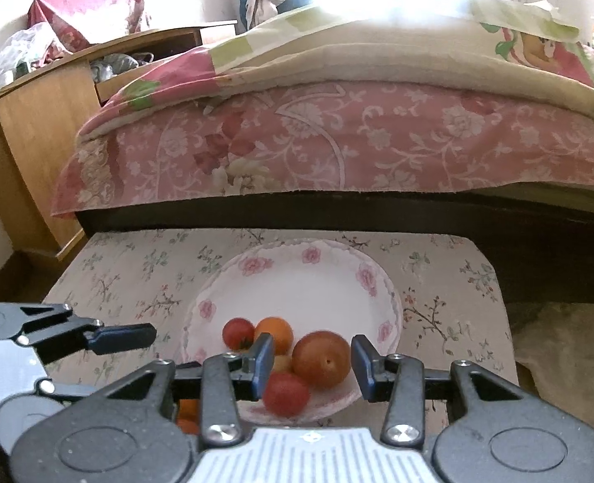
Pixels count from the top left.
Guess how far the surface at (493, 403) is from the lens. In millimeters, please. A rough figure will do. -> 55 millimeters
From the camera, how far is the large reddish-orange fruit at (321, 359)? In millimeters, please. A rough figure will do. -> 195 millimeters
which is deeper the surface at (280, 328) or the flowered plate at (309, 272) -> The flowered plate at (309, 272)
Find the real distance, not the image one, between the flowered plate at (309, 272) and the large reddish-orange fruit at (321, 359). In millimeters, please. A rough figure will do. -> 116 millimeters
